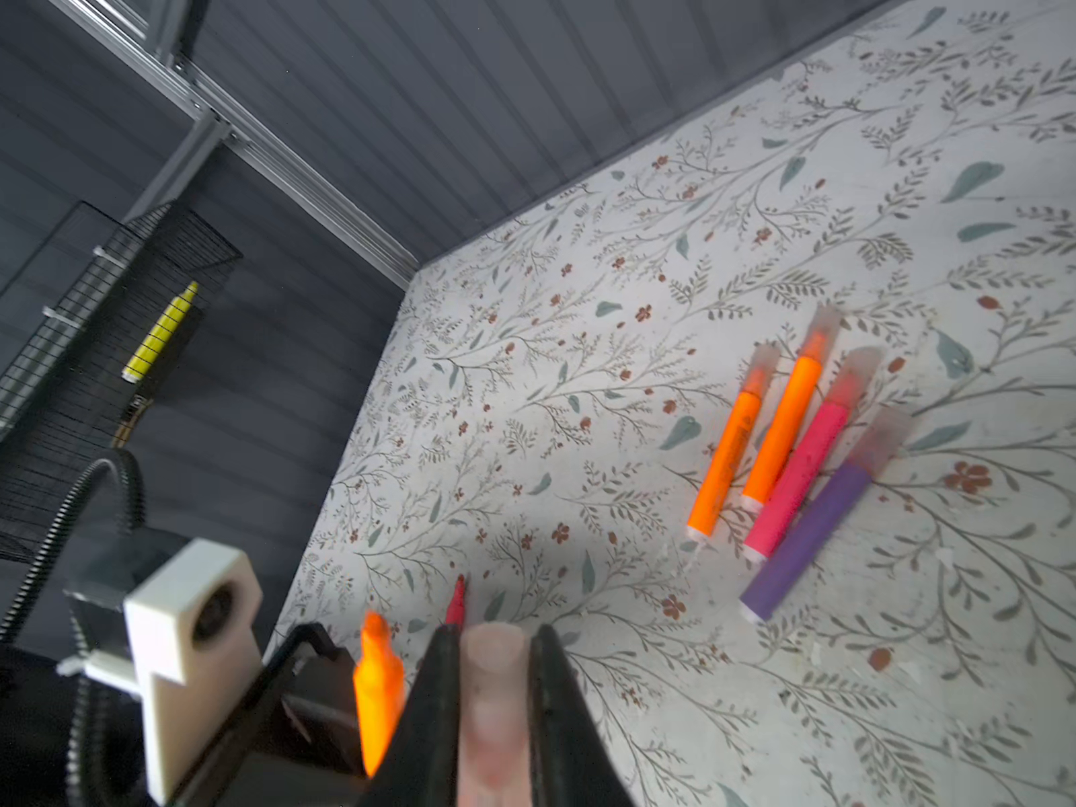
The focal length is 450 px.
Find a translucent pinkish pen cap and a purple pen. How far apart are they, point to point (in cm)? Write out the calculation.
Translucent pinkish pen cap: at (886, 432), depth ≈ 24.3 cm
Purple pen: at (770, 586), depth ≈ 24.6 cm
Offset in the image plane ≈ 10.0 cm
Depth offset = 24.6 - 24.3 = 0.3 cm
Distance = √(offset in the image plane² + depth offset²) = √(10.0² + 0.3²) = 10.0 cm
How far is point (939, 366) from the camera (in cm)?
24.9
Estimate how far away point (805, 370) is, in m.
0.284
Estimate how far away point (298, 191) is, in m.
0.773
